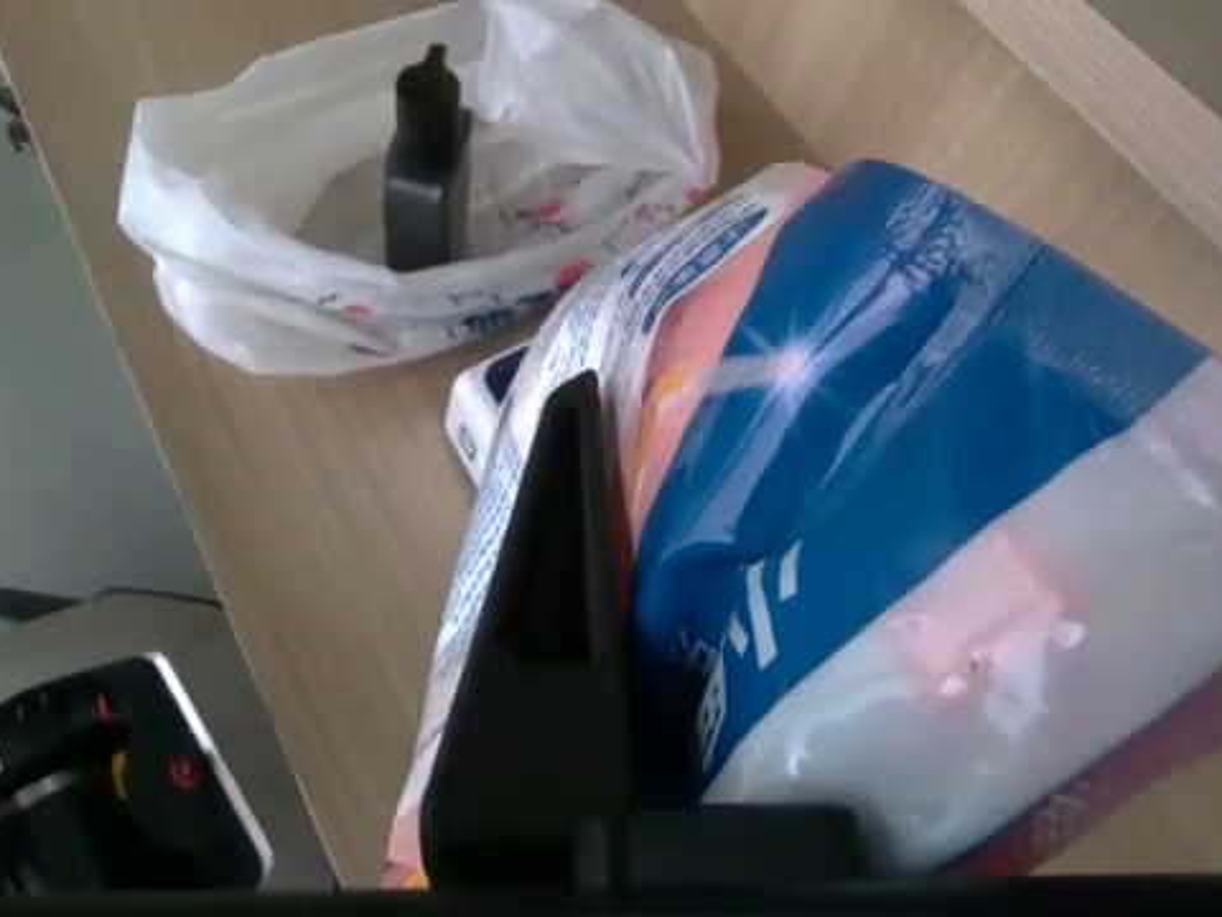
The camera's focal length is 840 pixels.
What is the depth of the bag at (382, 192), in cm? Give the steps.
Real size ≈ 33.8 cm
Opposite edges: (157, 268), (713, 83)
Size in pixels = √((713 - 157)² + (268 - 83)²) = 586 px
Distance = focal length · real size / size in pixels = 840 · 33.8 / 586 = 48.5 cm
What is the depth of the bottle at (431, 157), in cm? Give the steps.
Real size ≈ 3.9 cm
Opposite edges: (388, 156), (467, 159)
Size in pixels = √((467 - 388)² + (159 - 156)²) = 79 px
Distance = focal length · real size / size in pixels = 840 · 3.9 / 79 = 41.5 cm
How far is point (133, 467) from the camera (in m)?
1.160
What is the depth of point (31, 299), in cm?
126.3
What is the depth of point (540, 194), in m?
0.520
